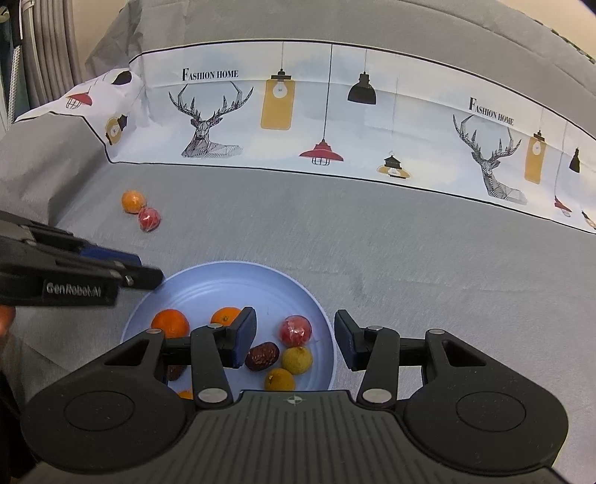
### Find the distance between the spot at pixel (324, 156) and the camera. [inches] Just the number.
19.7

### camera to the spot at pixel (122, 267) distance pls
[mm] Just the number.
149

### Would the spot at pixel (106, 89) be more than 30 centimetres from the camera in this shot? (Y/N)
Y.

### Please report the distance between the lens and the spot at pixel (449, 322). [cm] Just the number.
27.1

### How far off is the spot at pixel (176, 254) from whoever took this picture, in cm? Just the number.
33.0

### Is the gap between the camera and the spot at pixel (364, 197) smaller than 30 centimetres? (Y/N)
N.

